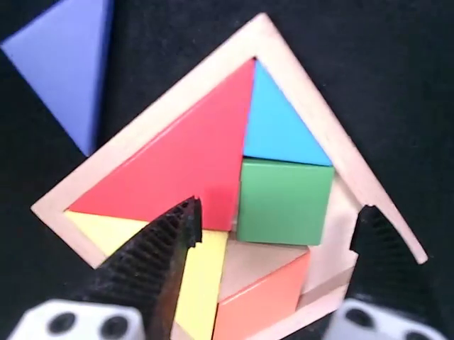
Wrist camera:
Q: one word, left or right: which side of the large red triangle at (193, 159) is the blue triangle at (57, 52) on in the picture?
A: Left.
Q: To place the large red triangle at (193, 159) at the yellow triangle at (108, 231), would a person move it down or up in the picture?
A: Down.
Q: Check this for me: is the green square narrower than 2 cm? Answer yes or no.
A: No.
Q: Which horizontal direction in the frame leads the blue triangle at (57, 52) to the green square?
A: Right.
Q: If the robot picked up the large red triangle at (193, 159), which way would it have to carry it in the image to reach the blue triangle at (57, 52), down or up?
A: Up.
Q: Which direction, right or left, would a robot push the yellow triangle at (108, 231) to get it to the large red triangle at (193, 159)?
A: Right.
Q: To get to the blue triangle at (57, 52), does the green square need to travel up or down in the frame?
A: Up.
